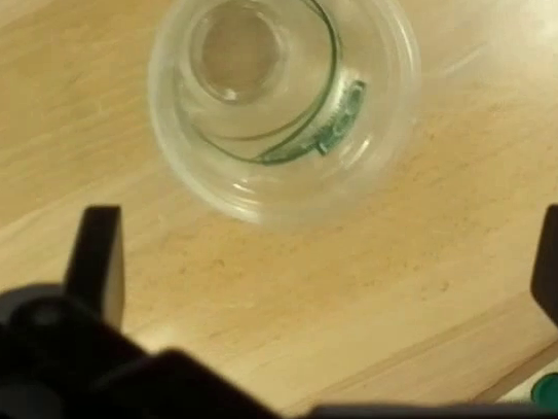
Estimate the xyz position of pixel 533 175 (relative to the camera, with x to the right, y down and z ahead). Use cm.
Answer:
(13.5, -1.8, 41.7)

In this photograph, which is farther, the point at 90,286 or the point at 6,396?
the point at 90,286

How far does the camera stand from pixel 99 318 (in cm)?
10.8

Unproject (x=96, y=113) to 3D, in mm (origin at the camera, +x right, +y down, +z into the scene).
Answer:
(-91, -48, 369)

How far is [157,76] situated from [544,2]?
0.198 metres

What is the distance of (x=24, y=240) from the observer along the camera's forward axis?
0.379m

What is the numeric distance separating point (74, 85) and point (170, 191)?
0.072 metres

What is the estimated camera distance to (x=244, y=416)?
0.278 feet

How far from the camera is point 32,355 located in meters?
0.100

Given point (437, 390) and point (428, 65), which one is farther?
point (437, 390)

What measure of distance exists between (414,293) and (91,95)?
204mm

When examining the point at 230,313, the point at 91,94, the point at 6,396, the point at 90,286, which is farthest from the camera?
the point at 230,313

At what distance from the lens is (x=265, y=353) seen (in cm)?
41.9

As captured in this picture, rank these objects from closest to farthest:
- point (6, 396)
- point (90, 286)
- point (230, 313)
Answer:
point (6, 396)
point (90, 286)
point (230, 313)

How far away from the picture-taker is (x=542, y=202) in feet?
1.385

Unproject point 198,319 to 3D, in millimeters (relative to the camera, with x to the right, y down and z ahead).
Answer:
(-44, 60, 407)

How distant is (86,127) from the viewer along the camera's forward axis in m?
0.370

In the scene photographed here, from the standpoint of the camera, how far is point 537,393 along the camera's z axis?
1.464 feet

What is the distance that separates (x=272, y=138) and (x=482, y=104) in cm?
11.1

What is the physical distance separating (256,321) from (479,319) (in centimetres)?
12.6

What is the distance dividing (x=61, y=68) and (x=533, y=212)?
261 millimetres

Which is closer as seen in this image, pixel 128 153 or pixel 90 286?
pixel 90 286

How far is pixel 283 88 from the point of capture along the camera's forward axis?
1.251 ft
